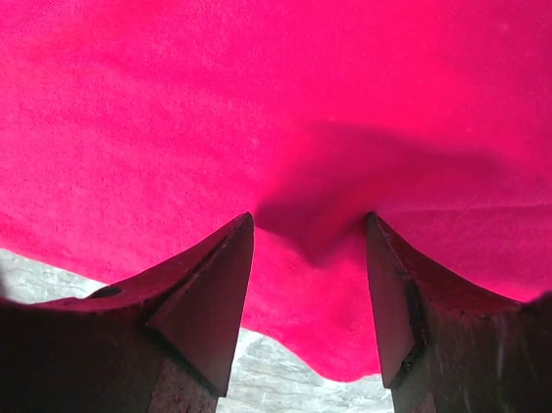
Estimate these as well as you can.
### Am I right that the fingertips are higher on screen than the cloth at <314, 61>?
No

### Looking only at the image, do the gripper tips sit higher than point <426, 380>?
Yes

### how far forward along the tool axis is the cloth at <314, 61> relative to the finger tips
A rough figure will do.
Approx. 1 inch

